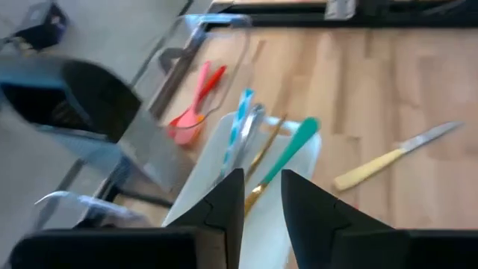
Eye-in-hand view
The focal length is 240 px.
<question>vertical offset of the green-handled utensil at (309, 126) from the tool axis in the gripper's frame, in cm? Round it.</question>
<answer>3 centimetres down</answer>
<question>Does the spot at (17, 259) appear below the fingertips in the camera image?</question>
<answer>yes</answer>
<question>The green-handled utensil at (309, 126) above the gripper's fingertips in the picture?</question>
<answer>yes</answer>
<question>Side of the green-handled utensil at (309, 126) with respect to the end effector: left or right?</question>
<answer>right</answer>
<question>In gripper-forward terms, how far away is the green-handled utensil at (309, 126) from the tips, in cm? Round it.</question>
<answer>19 centimetres</answer>
